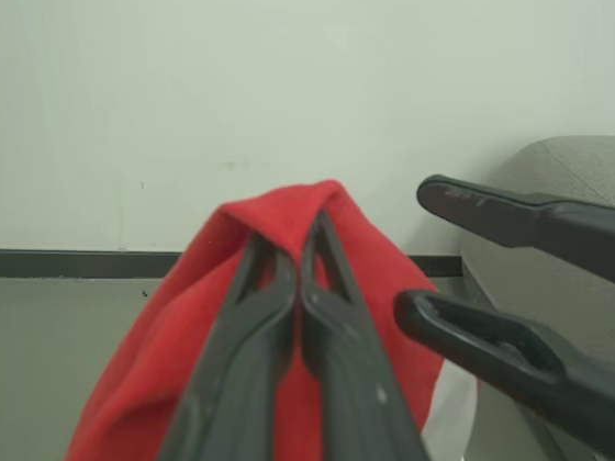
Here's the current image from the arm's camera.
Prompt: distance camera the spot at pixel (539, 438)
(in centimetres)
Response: 75.0 centimetres

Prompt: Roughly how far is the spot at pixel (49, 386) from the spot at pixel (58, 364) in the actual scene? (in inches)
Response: 1.3 inches

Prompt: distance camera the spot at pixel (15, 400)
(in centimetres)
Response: 62.7 centimetres

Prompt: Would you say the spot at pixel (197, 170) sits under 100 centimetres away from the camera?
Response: yes

